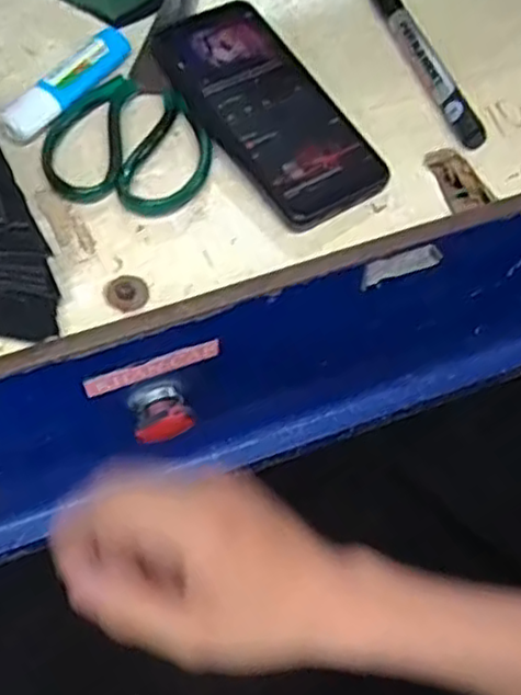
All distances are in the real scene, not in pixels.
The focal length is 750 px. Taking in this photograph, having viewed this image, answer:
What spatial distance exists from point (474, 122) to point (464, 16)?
10.3 cm

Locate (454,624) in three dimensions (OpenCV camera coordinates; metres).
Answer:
(0.094, 0.134, 0.350)

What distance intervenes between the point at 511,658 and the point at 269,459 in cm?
27.6

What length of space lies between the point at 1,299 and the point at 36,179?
9.6 cm

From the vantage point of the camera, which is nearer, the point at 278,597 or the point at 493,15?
the point at 278,597

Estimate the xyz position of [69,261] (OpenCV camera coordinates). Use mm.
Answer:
(-107, -47, 426)

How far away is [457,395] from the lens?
62.7cm

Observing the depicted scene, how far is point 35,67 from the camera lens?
50.0 centimetres

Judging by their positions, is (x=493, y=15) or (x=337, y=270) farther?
(x=493, y=15)

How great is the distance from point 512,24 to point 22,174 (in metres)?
0.340

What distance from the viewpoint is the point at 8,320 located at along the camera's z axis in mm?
391

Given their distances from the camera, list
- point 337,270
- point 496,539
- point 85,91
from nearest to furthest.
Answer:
point 337,270, point 85,91, point 496,539

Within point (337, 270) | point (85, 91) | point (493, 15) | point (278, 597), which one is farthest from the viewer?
point (493, 15)

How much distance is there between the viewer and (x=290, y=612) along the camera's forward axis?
1.117 ft

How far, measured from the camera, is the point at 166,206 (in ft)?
1.472

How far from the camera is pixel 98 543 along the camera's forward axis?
321 mm

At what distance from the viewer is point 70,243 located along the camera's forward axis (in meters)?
0.432

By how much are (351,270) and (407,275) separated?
1.83 inches

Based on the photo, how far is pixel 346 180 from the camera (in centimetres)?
45.7

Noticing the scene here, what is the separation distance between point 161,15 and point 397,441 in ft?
1.238

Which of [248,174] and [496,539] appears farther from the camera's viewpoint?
[496,539]

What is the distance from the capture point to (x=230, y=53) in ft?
1.577

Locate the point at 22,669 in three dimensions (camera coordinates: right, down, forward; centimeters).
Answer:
(-18.9, 25.5, 56.0)
